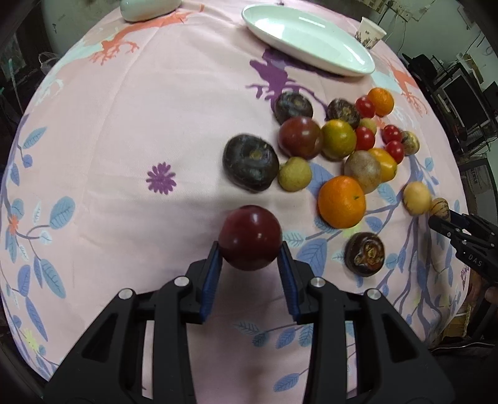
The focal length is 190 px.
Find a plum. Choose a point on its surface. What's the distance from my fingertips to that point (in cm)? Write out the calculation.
Where the fingertips would meet: at (248, 247), depth ≈ 13.1 cm
Plum: at (250, 238), depth ≈ 9.4 cm
Forward = object depth − fingertip depth = 9.4 − 13.1 = -3.7 cm
Right of the fingertips ≈ 0.1 cm
Down from the fingertips ≈ -1.5 cm
Total distance = √(forward² + right² + down²) = √((-3.7)² + 0.1² + (-1.5)²) = 4.0 cm
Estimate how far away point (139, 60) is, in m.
0.176
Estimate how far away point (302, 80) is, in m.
0.208
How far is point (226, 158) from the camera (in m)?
0.142
